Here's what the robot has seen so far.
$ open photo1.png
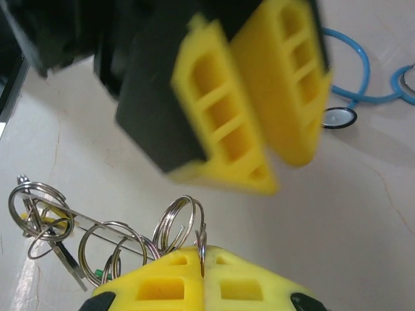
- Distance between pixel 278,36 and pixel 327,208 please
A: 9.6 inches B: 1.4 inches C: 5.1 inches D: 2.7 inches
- A: 9.6 inches
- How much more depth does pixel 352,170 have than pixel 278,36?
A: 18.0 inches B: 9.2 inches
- B: 9.2 inches
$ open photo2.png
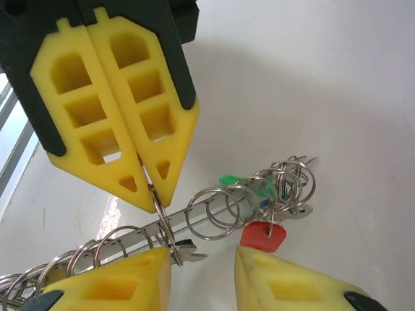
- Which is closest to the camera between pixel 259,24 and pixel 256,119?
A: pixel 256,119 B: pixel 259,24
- A: pixel 256,119
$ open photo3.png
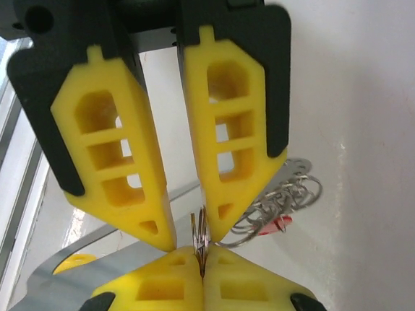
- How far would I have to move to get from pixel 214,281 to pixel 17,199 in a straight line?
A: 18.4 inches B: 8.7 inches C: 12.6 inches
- B: 8.7 inches
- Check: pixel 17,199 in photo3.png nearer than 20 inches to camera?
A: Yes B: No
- A: Yes
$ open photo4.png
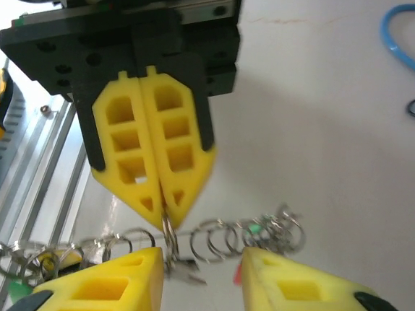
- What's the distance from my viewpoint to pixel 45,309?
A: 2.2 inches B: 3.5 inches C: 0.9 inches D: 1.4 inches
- A: 2.2 inches
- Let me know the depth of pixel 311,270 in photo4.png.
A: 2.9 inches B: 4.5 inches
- A: 2.9 inches
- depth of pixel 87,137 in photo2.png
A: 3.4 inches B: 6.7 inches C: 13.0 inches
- A: 3.4 inches
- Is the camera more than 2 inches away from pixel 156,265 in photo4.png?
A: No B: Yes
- B: Yes
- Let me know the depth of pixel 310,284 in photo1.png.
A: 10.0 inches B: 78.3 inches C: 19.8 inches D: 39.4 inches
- A: 10.0 inches
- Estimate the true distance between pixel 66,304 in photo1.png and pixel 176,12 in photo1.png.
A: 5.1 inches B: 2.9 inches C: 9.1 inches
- C: 9.1 inches
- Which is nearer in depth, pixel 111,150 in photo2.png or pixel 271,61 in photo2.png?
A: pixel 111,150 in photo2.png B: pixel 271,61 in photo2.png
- A: pixel 111,150 in photo2.png
